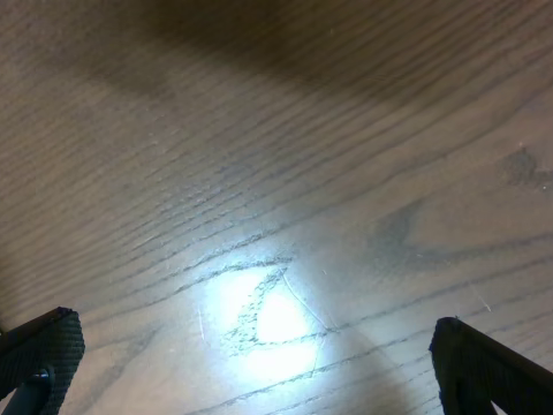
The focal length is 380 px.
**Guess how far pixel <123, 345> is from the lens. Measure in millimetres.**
210 millimetres.

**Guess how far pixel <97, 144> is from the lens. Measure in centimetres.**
18.1 centimetres.

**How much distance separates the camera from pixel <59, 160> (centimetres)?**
18.2 centimetres.

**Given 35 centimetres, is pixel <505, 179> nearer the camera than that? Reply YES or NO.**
YES.

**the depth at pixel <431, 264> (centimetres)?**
20.6 centimetres.

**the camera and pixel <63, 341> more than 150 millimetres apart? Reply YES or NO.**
NO.

